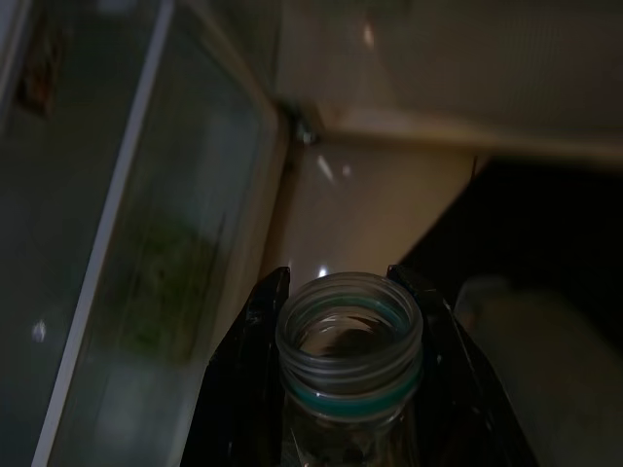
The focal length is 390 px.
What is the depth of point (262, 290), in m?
0.088
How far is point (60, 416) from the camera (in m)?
0.281
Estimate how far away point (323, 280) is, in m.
0.089
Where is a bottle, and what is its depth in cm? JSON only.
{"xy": [348, 330], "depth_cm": 8.6}
